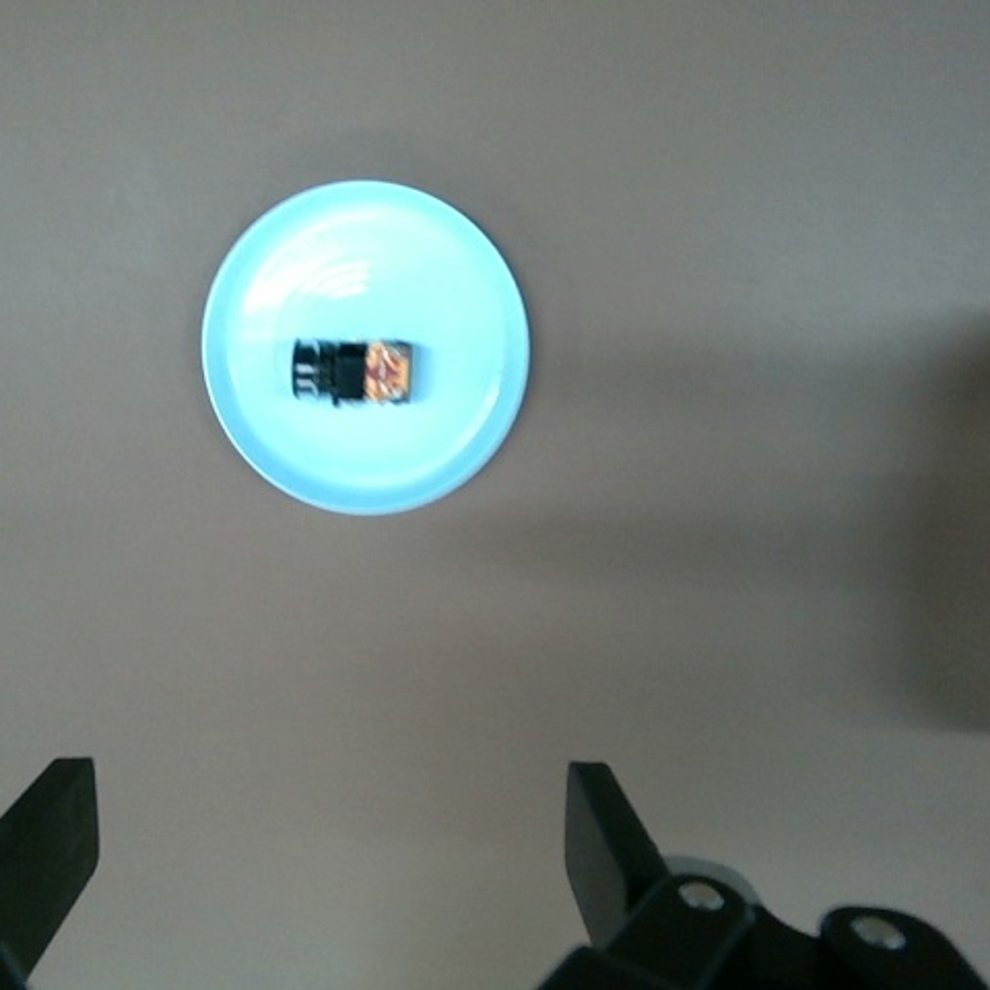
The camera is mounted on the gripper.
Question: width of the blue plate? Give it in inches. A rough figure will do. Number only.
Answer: 7

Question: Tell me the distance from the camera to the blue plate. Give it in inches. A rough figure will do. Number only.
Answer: 18

